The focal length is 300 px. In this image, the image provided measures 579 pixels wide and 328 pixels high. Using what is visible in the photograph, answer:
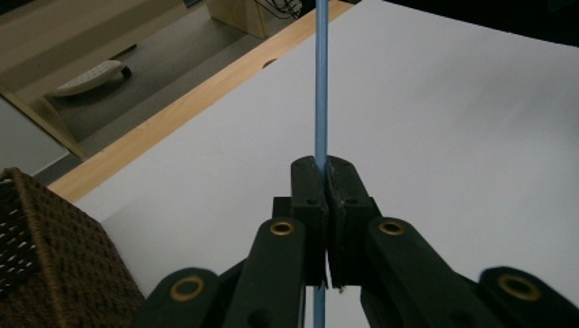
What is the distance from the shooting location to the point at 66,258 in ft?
0.75

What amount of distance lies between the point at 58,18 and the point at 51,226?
3.961 feet

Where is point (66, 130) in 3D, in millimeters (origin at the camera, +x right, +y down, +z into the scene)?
(-1079, -163, 1419)

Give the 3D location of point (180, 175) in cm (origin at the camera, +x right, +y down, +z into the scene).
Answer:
(-14.4, 1.5, 39.2)

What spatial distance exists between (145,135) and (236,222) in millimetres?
255

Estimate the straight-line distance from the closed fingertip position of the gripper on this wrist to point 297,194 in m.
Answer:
0.03

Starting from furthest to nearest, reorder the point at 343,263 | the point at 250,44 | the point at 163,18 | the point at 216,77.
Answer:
the point at 250,44 → the point at 163,18 → the point at 216,77 → the point at 343,263

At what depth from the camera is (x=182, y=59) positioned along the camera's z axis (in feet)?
5.62

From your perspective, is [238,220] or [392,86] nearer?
[238,220]

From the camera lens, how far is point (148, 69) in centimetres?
172.3

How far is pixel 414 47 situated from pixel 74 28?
126.6 cm

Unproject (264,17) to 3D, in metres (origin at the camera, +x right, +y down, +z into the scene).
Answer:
(-0.142, -0.813, 1.634)

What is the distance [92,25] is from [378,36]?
1.20 meters

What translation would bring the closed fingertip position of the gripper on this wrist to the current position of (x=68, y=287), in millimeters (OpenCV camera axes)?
(-163, 78, 90)

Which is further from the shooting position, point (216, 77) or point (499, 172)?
point (216, 77)

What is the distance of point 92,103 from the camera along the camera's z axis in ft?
5.30

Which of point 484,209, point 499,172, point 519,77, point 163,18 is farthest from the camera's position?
point 163,18

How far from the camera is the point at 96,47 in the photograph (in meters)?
1.21

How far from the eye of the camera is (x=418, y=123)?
0.37 meters

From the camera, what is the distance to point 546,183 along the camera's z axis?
0.971 ft

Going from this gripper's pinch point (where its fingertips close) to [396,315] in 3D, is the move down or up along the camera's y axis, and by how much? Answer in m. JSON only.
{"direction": "down", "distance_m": 0.024}

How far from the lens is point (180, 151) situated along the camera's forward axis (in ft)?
1.38

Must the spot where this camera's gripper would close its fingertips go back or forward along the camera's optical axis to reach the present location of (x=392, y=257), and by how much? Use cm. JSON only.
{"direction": "back", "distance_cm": 5.3}

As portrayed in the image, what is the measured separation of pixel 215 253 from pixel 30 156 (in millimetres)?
1316

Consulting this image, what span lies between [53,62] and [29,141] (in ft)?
1.08

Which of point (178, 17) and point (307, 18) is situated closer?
point (307, 18)

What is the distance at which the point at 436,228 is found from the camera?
0.954 feet
